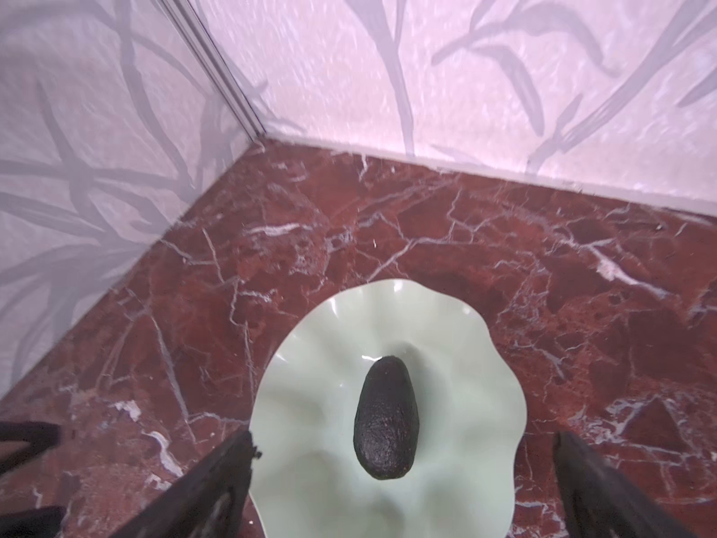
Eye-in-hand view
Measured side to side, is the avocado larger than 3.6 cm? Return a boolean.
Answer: True
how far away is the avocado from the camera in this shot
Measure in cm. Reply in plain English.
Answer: About 25.1 cm from the camera.
